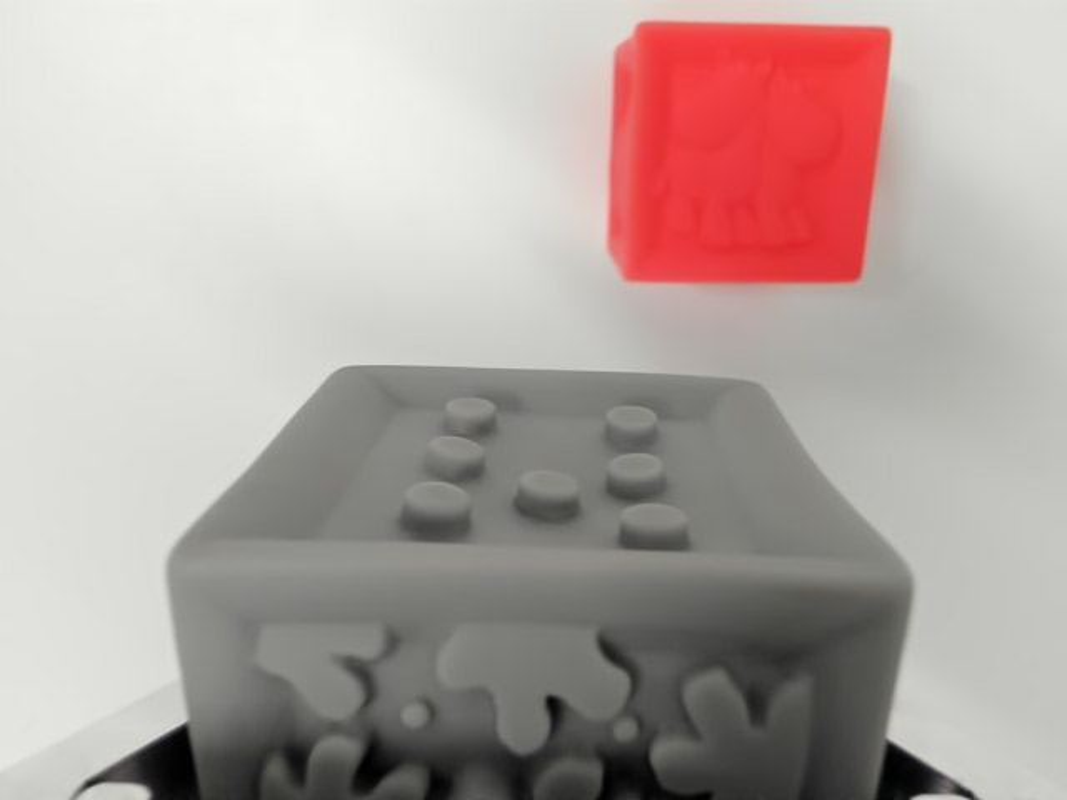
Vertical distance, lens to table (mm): 245
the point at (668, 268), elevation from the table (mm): 51
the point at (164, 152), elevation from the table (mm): 0
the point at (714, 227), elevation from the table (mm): 52
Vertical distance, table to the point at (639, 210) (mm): 52
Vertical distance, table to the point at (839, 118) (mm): 51
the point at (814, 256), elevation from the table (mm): 50
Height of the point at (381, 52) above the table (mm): 0
